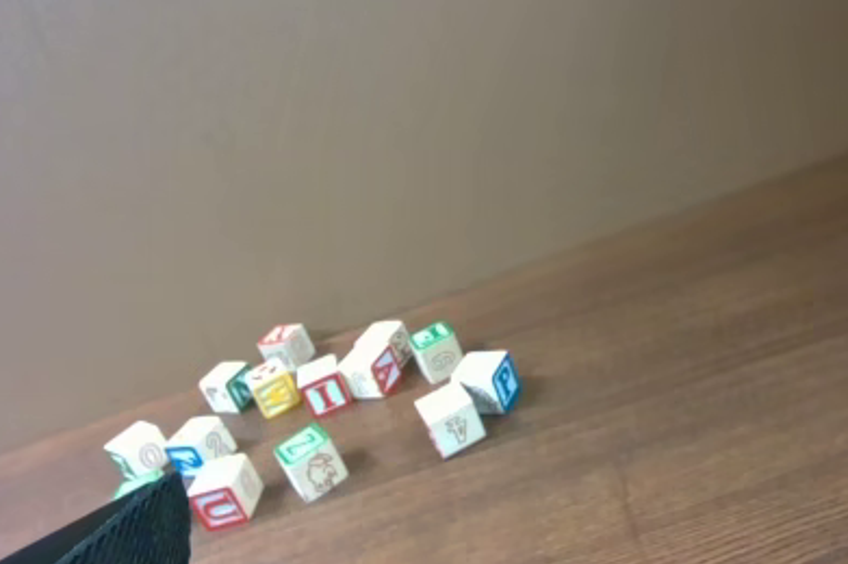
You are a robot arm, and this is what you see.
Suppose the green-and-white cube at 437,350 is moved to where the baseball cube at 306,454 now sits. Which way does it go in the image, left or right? left
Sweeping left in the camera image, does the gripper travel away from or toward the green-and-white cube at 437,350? toward
